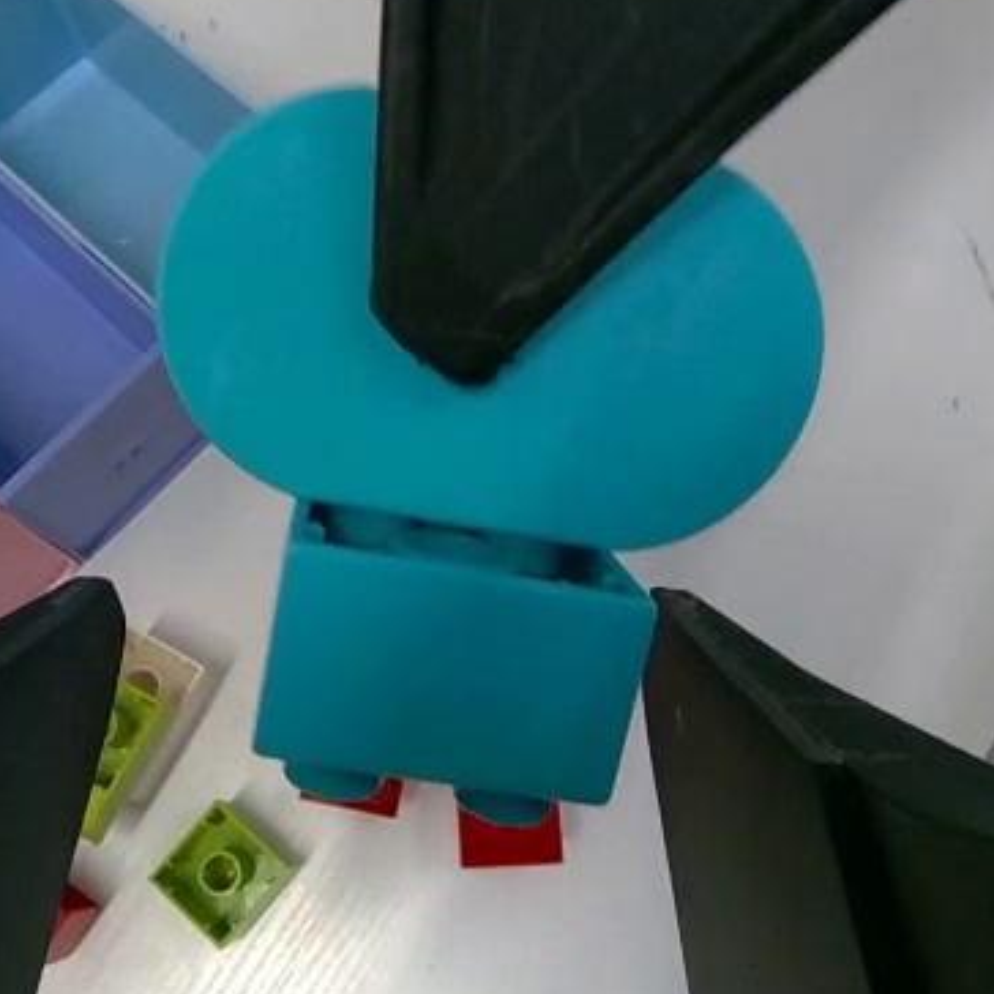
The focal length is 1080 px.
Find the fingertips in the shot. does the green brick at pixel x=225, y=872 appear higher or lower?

lower

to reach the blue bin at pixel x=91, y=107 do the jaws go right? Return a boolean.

false

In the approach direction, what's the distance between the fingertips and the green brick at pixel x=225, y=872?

around 4cm

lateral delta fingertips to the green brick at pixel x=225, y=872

left 5cm

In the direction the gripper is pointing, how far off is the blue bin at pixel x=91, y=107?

around 32cm

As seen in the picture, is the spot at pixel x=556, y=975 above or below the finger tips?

below

